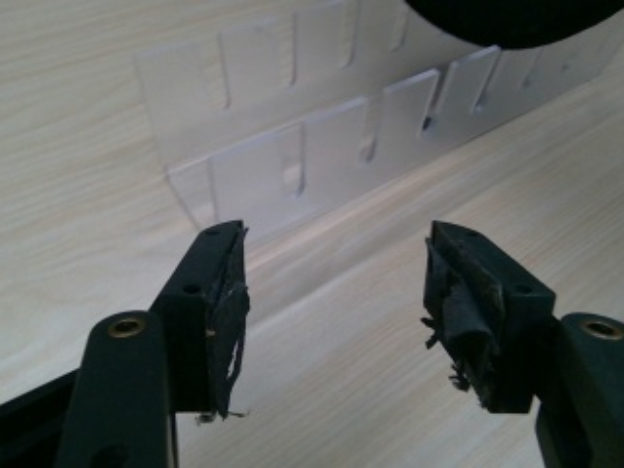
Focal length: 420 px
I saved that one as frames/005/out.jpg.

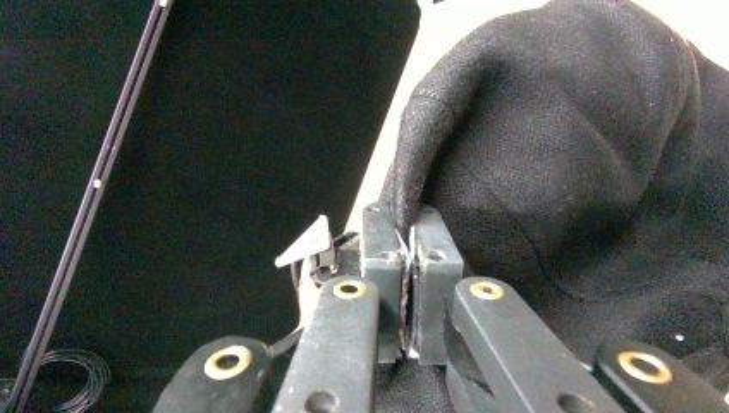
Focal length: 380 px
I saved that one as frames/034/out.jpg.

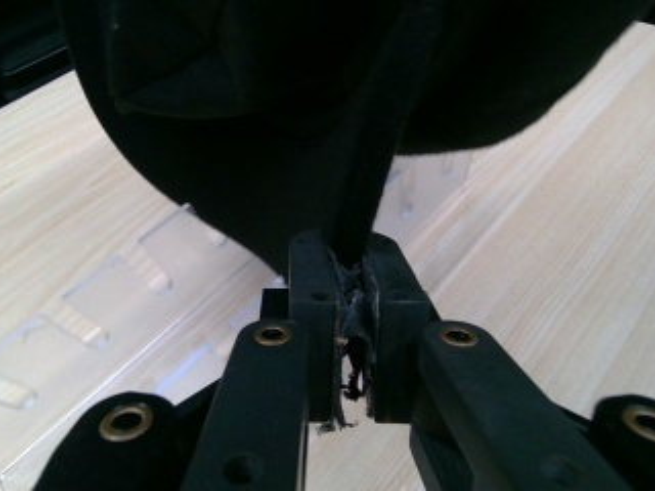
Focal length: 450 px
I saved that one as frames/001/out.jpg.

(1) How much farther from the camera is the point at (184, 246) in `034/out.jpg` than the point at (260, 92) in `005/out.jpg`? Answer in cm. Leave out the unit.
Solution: 101.6
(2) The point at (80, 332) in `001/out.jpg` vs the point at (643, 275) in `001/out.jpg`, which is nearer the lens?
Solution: point at (80, 332) in `001/out.jpg`
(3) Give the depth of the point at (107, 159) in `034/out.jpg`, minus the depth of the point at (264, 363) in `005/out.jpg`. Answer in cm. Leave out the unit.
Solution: 85.1
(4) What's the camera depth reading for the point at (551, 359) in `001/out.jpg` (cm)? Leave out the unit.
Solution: 22.5
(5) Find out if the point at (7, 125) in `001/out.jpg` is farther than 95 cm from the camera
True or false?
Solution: False
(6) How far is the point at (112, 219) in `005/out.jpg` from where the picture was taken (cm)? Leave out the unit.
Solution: 20.6
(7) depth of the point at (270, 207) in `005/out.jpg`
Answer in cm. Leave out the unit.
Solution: 18.2
